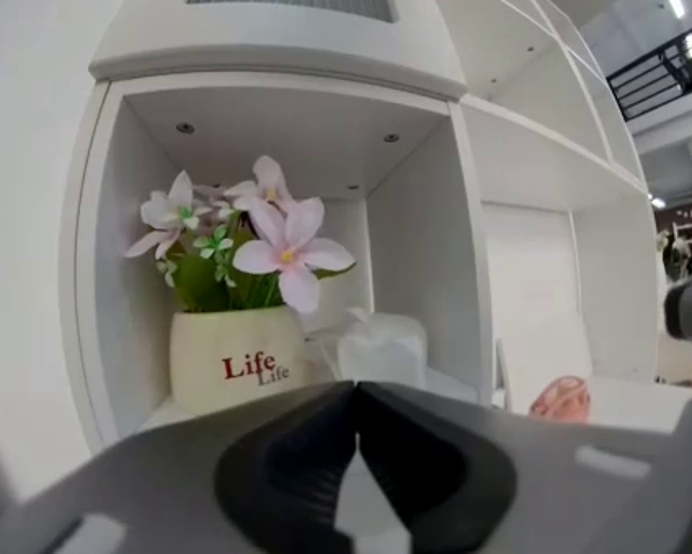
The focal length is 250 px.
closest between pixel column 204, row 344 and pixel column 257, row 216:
Pixel column 257, row 216
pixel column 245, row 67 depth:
12.9 centimetres
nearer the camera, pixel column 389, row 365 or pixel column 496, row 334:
Pixel column 389, row 365
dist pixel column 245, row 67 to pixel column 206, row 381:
22.4 centimetres
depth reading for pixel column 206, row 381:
15.9 centimetres
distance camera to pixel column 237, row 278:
17.2 centimetres
